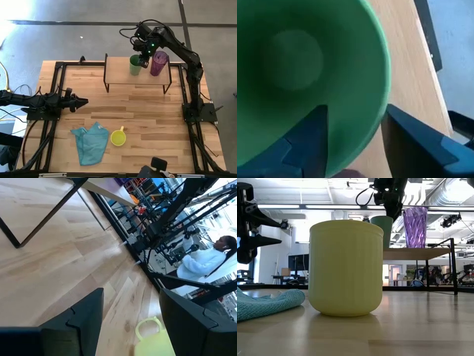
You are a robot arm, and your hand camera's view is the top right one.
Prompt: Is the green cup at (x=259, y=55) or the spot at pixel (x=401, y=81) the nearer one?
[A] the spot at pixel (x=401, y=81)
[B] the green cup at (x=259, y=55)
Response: B

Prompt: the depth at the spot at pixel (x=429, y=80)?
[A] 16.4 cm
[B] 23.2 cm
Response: B

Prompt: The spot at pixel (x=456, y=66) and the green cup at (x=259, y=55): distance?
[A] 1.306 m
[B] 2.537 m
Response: A

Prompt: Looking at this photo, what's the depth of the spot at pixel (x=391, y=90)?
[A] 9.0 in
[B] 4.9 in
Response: A

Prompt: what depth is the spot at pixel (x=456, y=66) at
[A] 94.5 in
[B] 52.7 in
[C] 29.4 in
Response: B

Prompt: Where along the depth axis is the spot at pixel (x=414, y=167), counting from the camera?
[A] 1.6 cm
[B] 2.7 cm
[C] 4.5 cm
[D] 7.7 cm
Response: D

